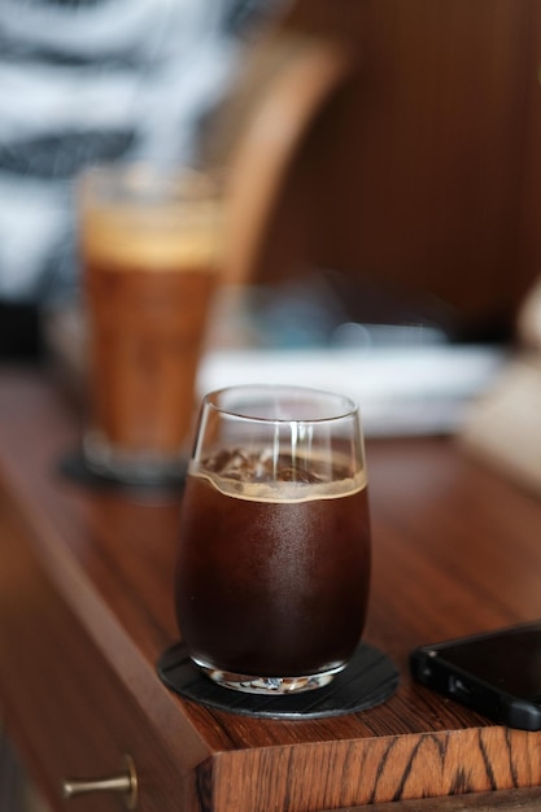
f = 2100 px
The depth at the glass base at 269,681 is 80.8cm.
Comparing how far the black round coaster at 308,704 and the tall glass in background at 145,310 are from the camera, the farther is the tall glass in background.
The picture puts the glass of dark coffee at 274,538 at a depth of 79.0cm.
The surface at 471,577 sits 97.8cm from the camera.
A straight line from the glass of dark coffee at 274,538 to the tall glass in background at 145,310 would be 38.6cm long.
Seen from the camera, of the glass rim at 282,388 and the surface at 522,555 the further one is the surface at 522,555.
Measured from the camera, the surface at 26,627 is 109.5cm away.
